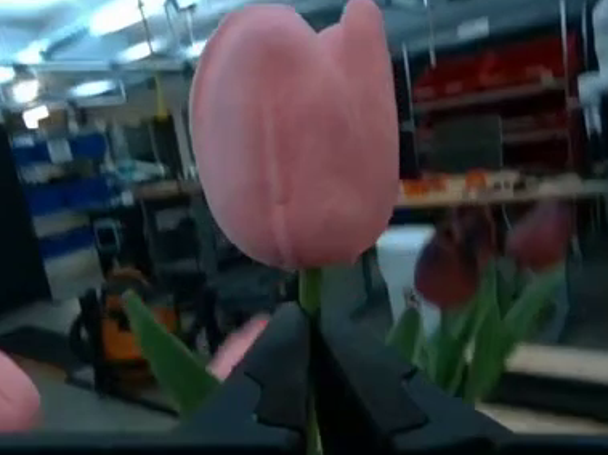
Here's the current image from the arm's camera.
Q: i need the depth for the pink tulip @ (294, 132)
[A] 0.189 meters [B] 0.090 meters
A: [B] 0.090 meters
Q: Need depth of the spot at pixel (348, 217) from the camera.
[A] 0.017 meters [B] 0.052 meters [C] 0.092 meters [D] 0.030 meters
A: [C] 0.092 meters
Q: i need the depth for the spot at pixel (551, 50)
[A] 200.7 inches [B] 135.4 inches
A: [B] 135.4 inches
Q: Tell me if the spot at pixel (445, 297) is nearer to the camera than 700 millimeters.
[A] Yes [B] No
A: [A] Yes
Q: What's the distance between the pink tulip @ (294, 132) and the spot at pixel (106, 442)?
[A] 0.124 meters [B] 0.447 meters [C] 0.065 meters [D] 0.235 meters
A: [C] 0.065 meters
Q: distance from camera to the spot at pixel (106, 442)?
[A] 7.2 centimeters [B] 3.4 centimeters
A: [B] 3.4 centimeters
